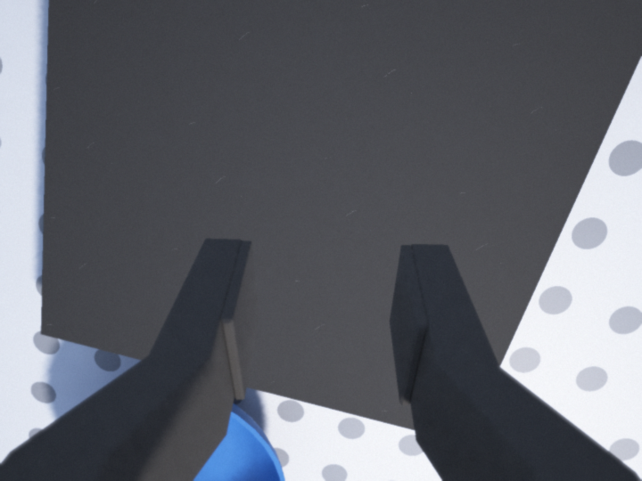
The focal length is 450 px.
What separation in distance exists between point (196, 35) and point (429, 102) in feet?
0.340

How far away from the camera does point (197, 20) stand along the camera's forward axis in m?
0.191

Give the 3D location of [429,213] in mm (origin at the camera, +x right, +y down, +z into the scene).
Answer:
(50, -13, 210)

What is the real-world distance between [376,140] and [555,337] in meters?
0.155

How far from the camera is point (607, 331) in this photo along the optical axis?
250 mm

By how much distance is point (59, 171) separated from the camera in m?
0.219

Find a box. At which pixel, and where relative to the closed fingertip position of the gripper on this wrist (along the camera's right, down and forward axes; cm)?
(317, 165), offset (-0.2, -4.4, 10.6)

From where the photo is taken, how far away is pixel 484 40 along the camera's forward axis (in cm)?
18.4

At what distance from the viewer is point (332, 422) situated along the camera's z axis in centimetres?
28.8

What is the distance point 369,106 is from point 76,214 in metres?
0.153

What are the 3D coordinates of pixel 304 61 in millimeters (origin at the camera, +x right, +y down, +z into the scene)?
(-7, -76, 193)

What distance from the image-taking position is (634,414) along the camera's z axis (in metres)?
0.266

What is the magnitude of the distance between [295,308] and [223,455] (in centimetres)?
13.7

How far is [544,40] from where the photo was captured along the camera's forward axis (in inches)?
7.17

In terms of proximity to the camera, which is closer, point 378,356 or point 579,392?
point 378,356

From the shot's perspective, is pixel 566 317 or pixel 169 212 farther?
pixel 566 317

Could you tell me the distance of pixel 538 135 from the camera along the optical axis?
0.194 meters

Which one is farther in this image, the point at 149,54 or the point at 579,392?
the point at 579,392
